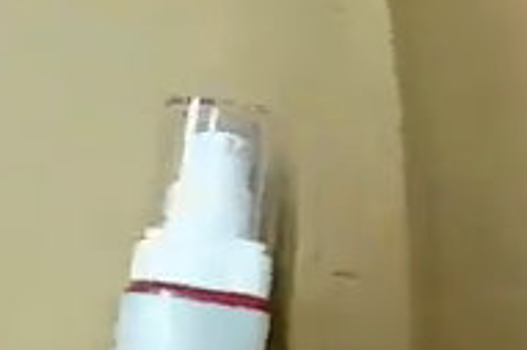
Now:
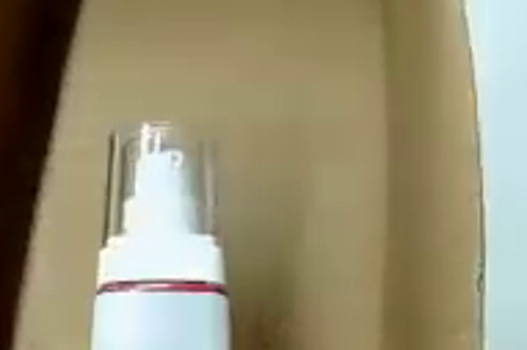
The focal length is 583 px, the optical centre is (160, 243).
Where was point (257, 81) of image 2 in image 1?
out of view
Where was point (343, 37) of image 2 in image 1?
out of view
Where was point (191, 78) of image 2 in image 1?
out of view
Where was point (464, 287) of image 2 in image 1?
out of view
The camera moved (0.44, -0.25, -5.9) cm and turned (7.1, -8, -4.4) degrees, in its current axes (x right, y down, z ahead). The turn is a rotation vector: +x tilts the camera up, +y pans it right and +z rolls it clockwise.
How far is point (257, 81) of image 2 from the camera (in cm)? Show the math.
Same point in image 1: out of view, so can't triangulate
Depth ≈ 21.4 cm
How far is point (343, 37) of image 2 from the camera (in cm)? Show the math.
Same point in image 1: out of view, so can't triangulate
Depth ≈ 21.3 cm
